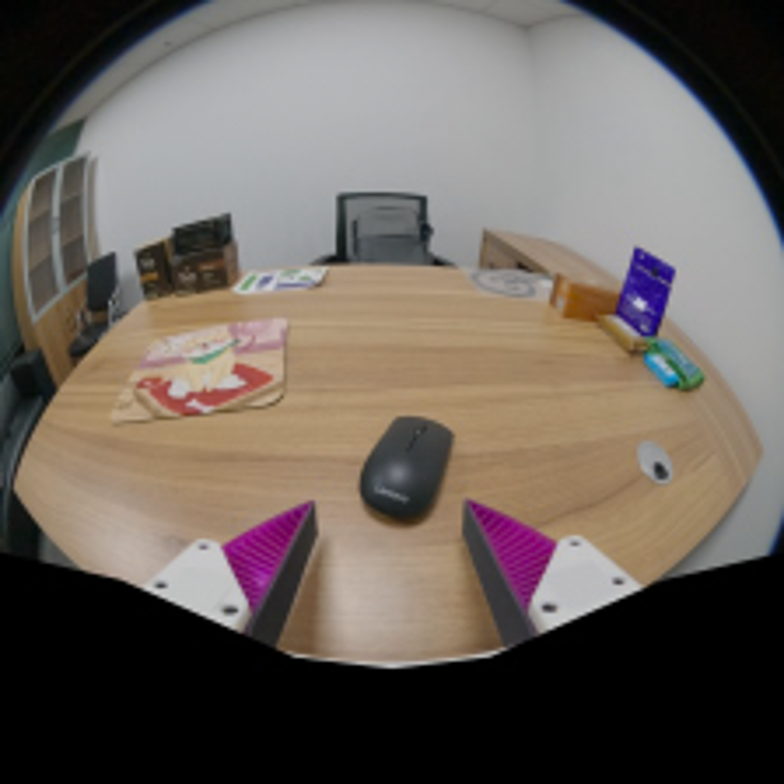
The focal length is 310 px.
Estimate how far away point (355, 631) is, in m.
0.151
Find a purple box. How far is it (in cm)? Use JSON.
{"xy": [642, 299], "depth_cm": 47.8}
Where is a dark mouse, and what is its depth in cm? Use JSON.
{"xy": [400, 477], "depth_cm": 21.7}
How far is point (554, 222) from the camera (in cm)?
137.8
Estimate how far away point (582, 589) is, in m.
0.064
